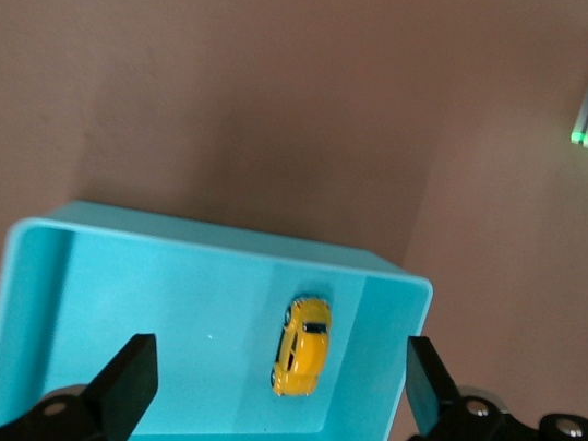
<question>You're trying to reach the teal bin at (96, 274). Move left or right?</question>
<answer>left</answer>
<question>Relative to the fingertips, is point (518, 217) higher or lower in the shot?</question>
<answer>higher</answer>
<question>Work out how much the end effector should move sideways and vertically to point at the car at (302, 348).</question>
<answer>0.3 centimetres to the right; 11.9 centimetres down</answer>
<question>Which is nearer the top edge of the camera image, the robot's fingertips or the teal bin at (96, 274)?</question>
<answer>the teal bin at (96, 274)</answer>
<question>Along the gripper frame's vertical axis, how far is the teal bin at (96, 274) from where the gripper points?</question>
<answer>3.4 centimetres down</answer>
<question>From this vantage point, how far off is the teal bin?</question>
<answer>36.5 centimetres</answer>
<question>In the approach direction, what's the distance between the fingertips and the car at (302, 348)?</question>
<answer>23.6 centimetres</answer>
